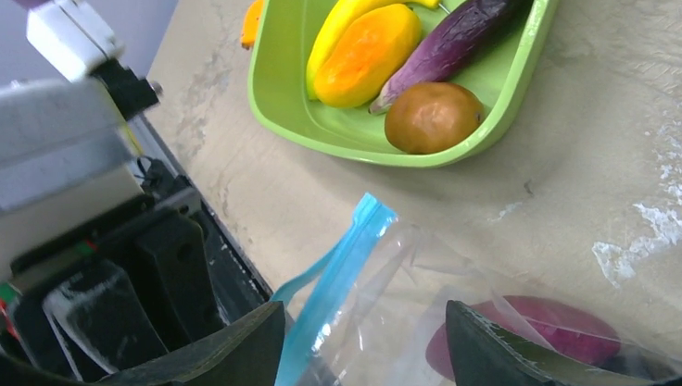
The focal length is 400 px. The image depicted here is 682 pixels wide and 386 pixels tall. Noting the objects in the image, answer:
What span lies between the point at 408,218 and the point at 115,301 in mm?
271

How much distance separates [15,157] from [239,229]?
44.1cm

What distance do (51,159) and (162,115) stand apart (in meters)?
0.66

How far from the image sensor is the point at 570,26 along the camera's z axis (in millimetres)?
300

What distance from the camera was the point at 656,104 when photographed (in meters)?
0.26

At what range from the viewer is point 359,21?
37.2cm

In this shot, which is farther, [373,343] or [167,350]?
[373,343]

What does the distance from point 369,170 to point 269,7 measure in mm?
192

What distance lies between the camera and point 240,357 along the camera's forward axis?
3.66 inches

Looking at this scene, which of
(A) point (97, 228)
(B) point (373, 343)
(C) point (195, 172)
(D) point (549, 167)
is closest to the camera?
(A) point (97, 228)

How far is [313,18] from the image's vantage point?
445 millimetres

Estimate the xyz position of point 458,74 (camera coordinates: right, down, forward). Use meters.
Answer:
(0.103, -0.104, 0.350)

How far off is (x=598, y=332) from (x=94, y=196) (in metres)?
0.29

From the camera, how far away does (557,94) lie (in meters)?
0.30

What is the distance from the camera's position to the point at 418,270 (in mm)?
352

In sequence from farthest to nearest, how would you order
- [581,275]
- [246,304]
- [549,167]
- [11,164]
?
1. [246,304]
2. [549,167]
3. [581,275]
4. [11,164]

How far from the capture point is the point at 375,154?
0.994 ft

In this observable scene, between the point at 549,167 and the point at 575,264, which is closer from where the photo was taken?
the point at 575,264

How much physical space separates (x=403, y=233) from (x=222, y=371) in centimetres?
29.3

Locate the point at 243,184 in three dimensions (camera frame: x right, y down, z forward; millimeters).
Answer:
(-126, -10, 532)

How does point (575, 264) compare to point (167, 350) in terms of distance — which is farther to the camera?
point (575, 264)

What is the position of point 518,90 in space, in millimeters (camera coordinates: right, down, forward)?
(114, -66, 252)

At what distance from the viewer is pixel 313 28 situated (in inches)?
17.58
